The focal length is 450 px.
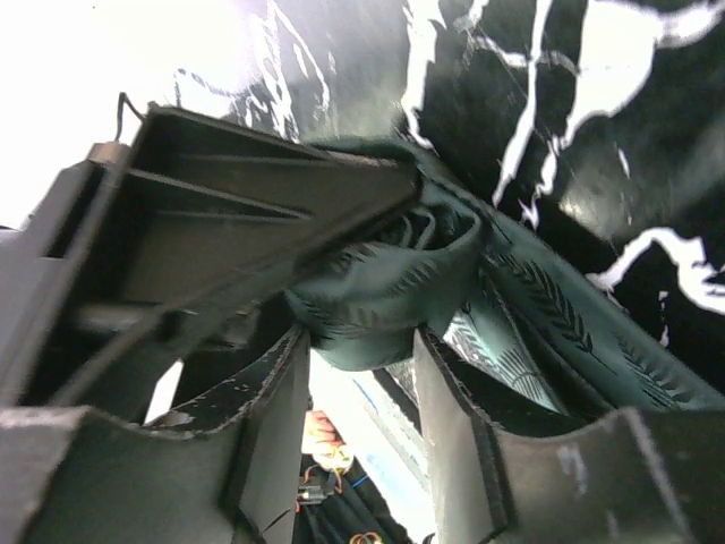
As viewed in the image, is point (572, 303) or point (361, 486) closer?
point (572, 303)

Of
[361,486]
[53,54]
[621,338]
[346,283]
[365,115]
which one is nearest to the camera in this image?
[621,338]

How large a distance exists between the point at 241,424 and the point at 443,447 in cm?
4.1

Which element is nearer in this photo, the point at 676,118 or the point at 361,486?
the point at 676,118

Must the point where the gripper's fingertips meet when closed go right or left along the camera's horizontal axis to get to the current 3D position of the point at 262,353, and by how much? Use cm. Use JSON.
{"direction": "left", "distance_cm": 3.6}

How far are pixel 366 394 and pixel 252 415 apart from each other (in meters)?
0.35

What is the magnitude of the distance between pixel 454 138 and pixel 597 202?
42 mm

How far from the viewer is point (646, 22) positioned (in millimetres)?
66

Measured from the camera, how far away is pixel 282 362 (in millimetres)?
108

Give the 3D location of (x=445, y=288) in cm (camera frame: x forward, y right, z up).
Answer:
(13.2, 2.3, -0.3)

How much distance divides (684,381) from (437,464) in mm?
55

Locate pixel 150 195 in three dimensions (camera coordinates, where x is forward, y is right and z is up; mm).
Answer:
(119, -59, 22)

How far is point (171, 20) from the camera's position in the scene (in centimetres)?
29.3

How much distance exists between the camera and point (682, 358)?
94 millimetres

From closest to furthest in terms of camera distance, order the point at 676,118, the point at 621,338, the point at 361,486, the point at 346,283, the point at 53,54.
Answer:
1. the point at 676,118
2. the point at 621,338
3. the point at 346,283
4. the point at 53,54
5. the point at 361,486

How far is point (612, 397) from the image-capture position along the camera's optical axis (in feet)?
0.38

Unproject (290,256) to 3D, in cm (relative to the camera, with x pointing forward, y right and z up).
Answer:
(11.5, -2.0, 0.5)

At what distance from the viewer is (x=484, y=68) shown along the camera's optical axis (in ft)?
0.32

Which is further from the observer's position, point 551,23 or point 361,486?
point 361,486

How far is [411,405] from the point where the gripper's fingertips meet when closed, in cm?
17.1

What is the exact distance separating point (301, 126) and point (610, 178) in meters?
0.15

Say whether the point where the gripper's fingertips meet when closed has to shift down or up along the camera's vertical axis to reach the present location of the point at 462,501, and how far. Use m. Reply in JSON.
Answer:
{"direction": "down", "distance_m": 0.017}

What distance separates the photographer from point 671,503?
0.098 feet

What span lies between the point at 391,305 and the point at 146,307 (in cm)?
6.4

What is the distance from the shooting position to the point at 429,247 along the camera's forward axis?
132mm

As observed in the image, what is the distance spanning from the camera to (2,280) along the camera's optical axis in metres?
0.10

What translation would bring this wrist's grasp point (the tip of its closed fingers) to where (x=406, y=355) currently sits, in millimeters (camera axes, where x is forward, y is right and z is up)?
(2, 15, -7)
